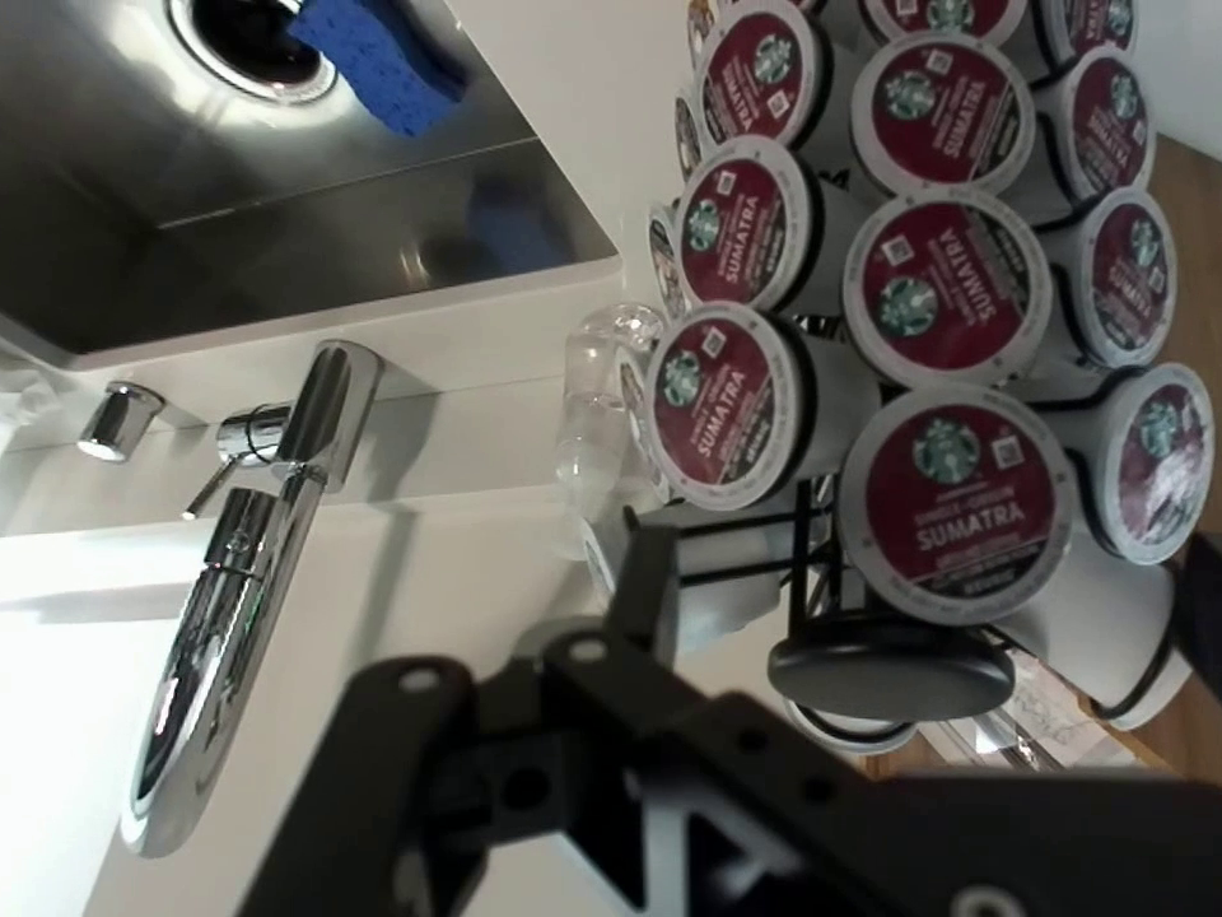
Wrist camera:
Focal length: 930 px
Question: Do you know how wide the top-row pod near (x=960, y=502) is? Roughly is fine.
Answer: 49 millimeters

